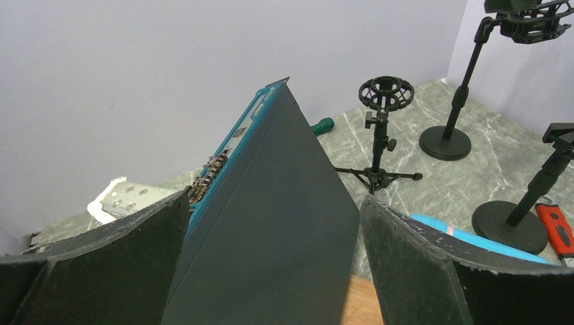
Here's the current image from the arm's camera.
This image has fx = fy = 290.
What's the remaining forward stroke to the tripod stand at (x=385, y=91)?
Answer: Looks like 340 millimetres.
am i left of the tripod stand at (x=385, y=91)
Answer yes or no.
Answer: yes
